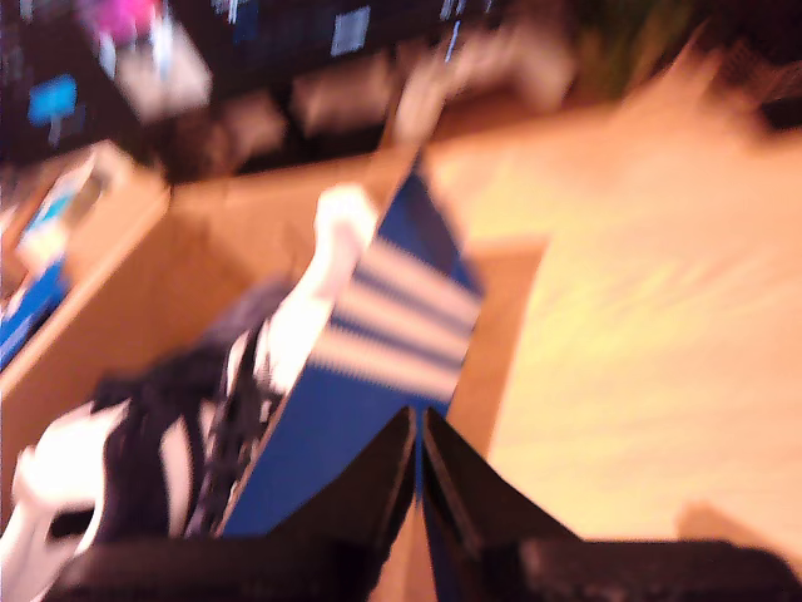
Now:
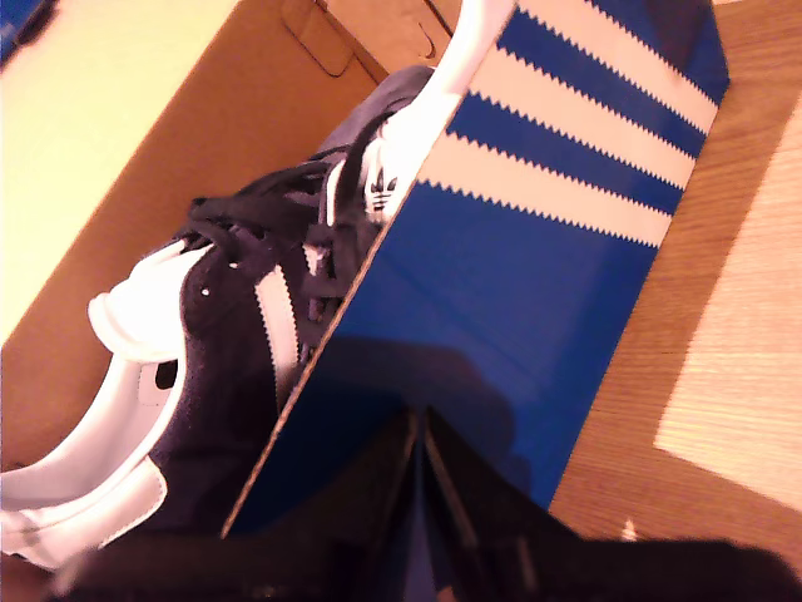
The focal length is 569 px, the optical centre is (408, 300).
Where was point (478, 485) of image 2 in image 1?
on the gripper
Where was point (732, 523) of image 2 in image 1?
hidden
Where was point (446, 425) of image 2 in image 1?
on the gripper
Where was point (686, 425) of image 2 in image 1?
hidden
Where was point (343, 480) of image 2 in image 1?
on the gripper
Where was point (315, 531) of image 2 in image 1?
on the gripper
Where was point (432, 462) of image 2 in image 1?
on the gripper
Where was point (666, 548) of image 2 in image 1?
on the gripper
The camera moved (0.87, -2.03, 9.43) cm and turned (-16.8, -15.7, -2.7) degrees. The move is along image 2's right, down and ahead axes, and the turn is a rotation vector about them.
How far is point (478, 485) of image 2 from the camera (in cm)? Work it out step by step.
In image 1: it moves with the camera, so can't triangulate
Estimated depth: about 9.3 cm
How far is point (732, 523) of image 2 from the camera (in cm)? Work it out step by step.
In image 1: hidden, so can't triangulate
Estimated depth: about 16.2 cm
